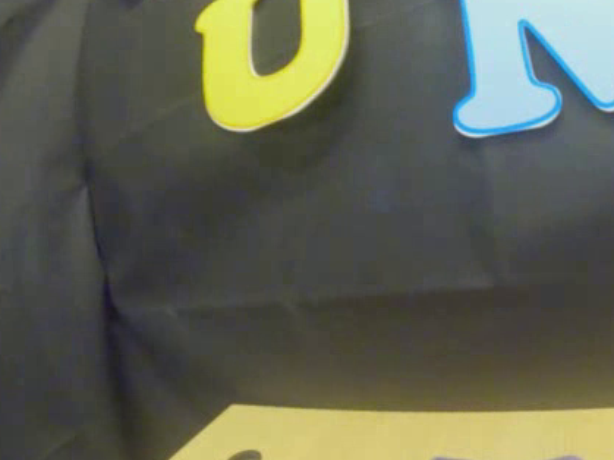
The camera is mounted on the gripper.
Query: Which of these two is further from the camera: point x=205, y=248, point x=481, y=141?
Result: Point x=205, y=248
Query: In terms of distance from the camera, does point x=100, y=339 exceed point x=610, y=65?
Result: Yes
Query: Say the depth of point x=167, y=302. No need to be exact.
Result: Around 31 inches
Query: What distance is point x=342, y=131 from the camera at? No need to be exact.
Result: Around 22 inches
Query: how far is it point x=481, y=141 to point x=600, y=85
No need to be exact.
Result: Around 5 inches
Query: Let me know the depth of point x=600, y=85. No need to be exact.
Result: Around 15 inches
Query: Using depth, how far is point x=342, y=131 from point x=610, y=65? No need to be exact.
Result: Around 12 inches
Query: Using depth, how far is point x=100, y=339 from point x=205, y=248? No need to be exact.
Result: Around 15 inches
